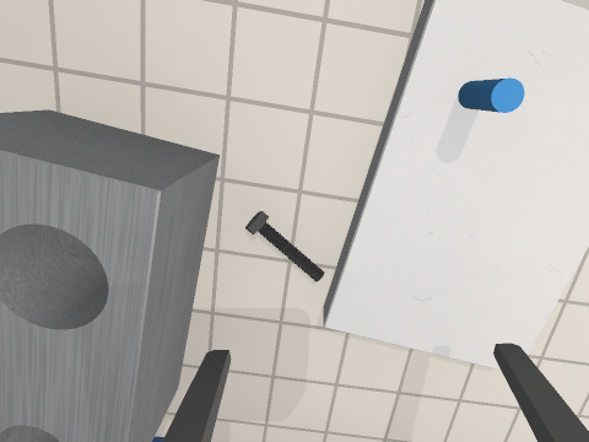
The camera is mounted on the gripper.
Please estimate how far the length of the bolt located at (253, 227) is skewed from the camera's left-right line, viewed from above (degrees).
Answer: 43
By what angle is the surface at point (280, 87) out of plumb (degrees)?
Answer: 90
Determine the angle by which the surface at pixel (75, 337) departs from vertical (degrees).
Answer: 90
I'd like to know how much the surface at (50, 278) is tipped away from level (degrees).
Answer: 90
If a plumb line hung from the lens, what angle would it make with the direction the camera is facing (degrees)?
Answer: 20
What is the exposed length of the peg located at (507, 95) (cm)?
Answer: 2.2
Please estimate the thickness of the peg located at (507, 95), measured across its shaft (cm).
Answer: 0.8
